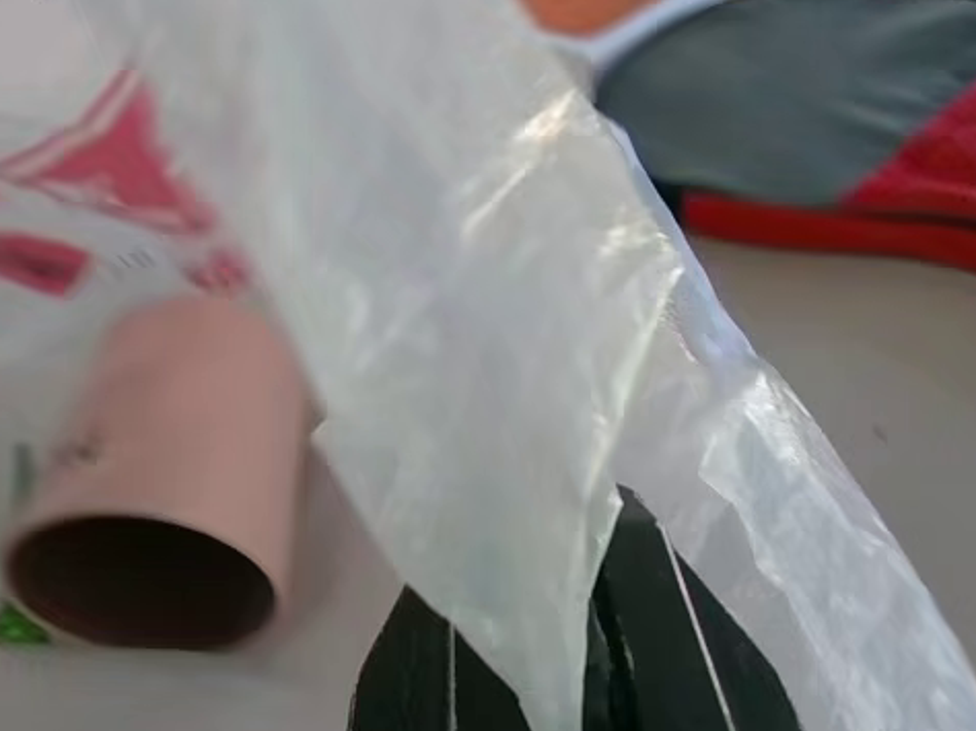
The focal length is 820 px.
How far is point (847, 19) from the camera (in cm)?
37.5
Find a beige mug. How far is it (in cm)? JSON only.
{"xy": [167, 499], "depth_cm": 20.9}
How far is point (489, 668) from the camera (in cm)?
6.2
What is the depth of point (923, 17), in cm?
36.3
